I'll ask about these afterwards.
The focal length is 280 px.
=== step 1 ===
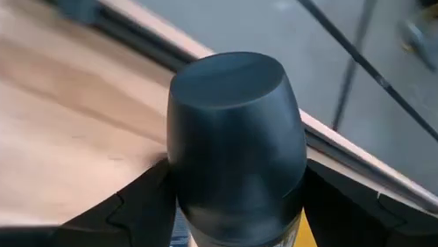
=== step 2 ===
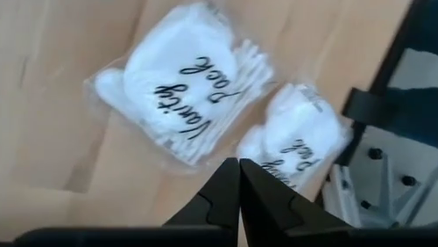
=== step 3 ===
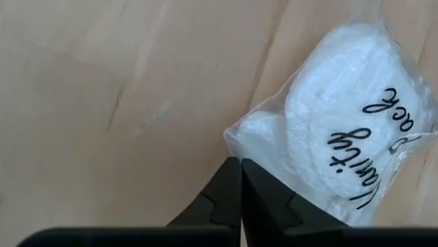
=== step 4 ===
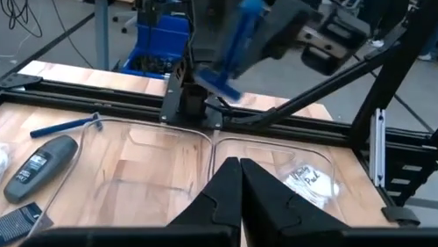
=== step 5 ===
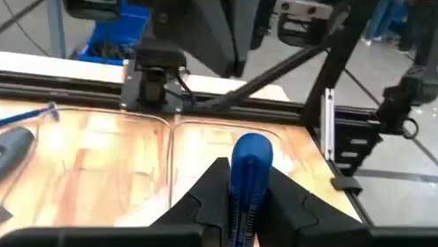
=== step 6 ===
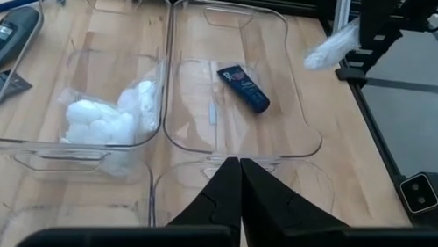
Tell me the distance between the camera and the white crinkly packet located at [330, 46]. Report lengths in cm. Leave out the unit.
33.0
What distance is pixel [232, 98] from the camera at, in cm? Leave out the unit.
45.7
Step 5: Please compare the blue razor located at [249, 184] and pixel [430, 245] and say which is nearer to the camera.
pixel [430, 245]
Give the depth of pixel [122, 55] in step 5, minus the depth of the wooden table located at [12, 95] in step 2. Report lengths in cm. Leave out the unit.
205.4
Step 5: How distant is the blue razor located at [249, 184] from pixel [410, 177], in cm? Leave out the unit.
238.2
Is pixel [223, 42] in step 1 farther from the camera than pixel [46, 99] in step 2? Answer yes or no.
Yes.
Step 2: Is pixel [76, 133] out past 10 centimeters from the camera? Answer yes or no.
Yes.
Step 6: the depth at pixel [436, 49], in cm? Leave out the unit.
226.1
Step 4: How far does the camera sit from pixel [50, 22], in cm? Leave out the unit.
299.5
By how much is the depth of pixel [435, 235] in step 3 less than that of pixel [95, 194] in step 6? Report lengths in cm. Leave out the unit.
29.5
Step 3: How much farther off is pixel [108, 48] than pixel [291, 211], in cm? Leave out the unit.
3.1
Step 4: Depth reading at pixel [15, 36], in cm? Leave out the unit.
260.9
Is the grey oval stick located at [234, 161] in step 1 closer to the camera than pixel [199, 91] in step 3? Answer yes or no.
Yes.
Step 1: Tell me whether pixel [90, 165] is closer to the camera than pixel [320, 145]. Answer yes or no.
Yes.
